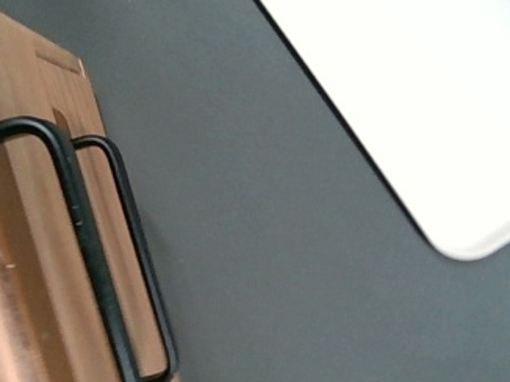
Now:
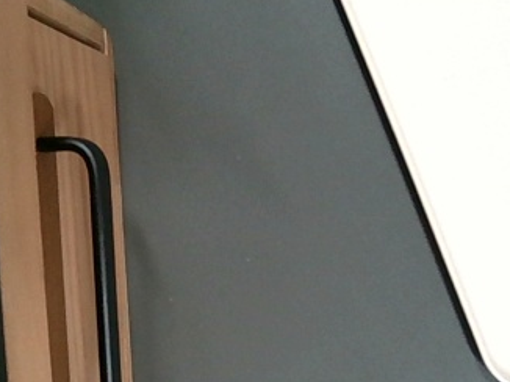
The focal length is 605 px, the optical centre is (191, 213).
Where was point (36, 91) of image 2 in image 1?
[53, 107]
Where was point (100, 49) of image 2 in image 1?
[80, 73]
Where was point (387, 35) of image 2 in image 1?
[297, 14]
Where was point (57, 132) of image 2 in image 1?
[72, 138]
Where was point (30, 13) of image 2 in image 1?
[36, 54]
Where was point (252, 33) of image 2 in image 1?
[195, 36]
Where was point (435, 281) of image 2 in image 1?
[380, 191]
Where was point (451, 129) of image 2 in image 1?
[362, 73]
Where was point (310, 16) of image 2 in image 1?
[236, 13]
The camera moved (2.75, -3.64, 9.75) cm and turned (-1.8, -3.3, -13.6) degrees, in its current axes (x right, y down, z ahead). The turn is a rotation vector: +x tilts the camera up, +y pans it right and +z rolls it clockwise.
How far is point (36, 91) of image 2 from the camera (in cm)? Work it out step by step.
In image 1: (53, 107)
Lens distortion: small
With the camera's turn undone = (53, 107) rotated by (1.8, 3.3, 13.6) degrees = (119, 63)
Parallax in x = 119 − 36 = 83 px
Pixels from centre = 119 − 191 = -72 px
Depth = (focal length × move right − pixels from centre × move ahead) ÷ parallax = (605 × 2.75 − (-72) × 9.75) ÷ 83 = (1663.75 − (-702)) ÷ 83 = 2365.75 ÷ 83 = 28.5 cm
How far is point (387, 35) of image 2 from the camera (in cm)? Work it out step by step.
In image 1: (297, 14)
Lens distortion: small
With the camera's turn undone = (297, 14) rotated by (1.8, 3.3, 13.6) degrees = (382, 25)
Parallax in y = 25 − 35 = -10 px
Pixels from centre = 25 − 213 = -188 px
Depth = (focal length × move down − pixels from centre × move ahead) ÷ parallax = (605 × (-3.64) − (-188) × 9.75) ÷ (-10) = (-2202.2 − (-1833)) ÷ (-10) = -369.2 ÷ (-10) = 36.9 cm
